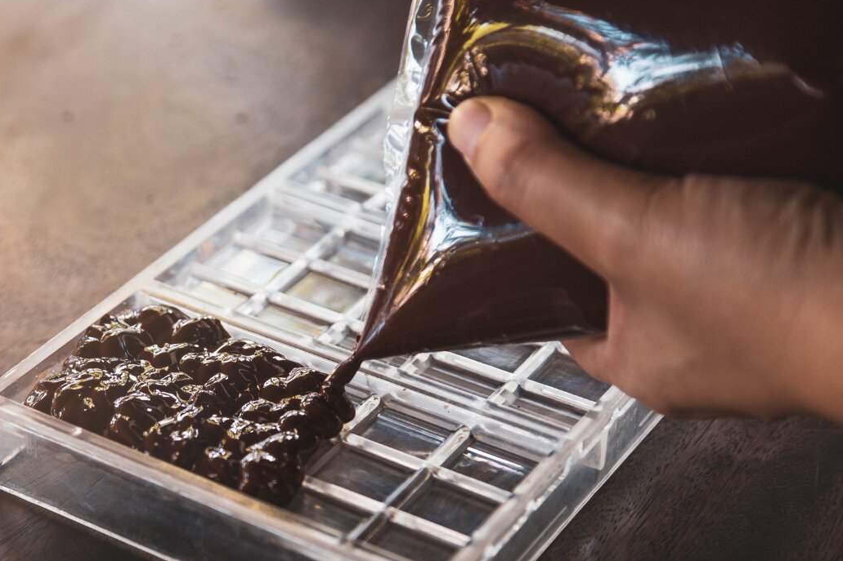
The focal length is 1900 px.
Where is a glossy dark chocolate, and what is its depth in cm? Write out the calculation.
Location: (195, 399)
Edge pixels: (63, 364), (334, 435)
Size in pixels = sqrt((334 - 63)^2 + (435 - 364)^2) = 280 px
True size ≈ 7.5 cm
Distance = focal length * true size / size in pixels = 1900 * 7.5 / 280 = 50.9 cm
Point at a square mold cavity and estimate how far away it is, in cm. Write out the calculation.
Location: (362, 473)
Edge pixels: (320, 465), (405, 481)
Size in pixels = sqrt((405 - 320)^2 + (481 - 465)^2) = 86 px
True size ≈ 2.3 cm
Distance = focal length * true size / size in pixels = 1900 * 2.3 / 86 = 50.8 cm
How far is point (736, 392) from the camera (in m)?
0.453
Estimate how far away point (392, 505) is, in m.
0.489
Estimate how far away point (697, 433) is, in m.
0.533
